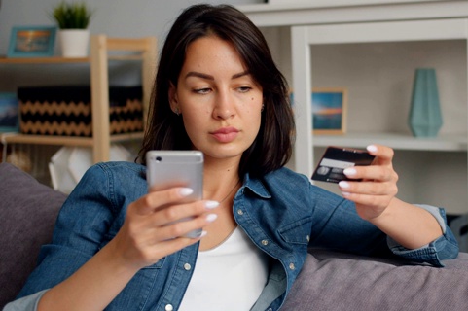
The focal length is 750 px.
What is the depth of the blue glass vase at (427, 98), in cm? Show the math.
Edges: (425, 67), (425, 137)
Physical span ≈ 23.4 cm
Apparent span = 137 - 67 = 70 px
Distance from the camera = focal length × physical span / apparent span = 750 × 23.4 / 70 = 250.7 cm
